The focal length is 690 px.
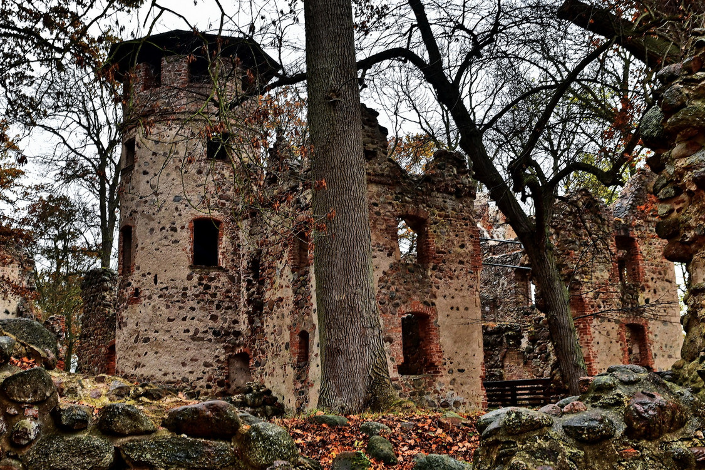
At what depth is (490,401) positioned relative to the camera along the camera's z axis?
15828mm

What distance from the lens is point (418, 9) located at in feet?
39.3

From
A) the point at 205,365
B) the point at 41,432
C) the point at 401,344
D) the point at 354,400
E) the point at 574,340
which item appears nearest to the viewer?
the point at 41,432

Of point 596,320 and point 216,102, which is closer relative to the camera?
point 216,102

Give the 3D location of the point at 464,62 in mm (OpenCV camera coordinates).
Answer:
(1940, -2985, 12109)

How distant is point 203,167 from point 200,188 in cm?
60

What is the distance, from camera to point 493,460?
3.84m

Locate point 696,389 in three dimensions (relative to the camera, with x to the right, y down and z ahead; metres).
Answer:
(2.40, 1.08, 4.91)

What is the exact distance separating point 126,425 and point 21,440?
65 centimetres

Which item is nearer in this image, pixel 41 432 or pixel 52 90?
pixel 41 432

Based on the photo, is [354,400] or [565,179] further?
[565,179]

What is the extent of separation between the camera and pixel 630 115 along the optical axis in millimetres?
11207

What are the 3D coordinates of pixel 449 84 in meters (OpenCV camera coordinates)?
(1.71, -2.65, 12.29)

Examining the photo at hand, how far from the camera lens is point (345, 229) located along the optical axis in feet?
28.9

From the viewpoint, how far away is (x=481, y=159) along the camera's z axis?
12149mm

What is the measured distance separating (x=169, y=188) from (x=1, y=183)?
4241 mm

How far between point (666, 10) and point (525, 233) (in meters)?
4.16

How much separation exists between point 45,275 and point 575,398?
23.4 metres

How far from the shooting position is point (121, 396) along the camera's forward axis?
5.50 metres

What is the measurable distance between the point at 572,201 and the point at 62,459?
593 inches

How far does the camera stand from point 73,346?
2570cm

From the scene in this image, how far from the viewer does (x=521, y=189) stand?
1279 centimetres

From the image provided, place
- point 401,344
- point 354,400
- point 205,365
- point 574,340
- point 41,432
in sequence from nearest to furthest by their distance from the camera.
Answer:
point 41,432, point 354,400, point 574,340, point 401,344, point 205,365
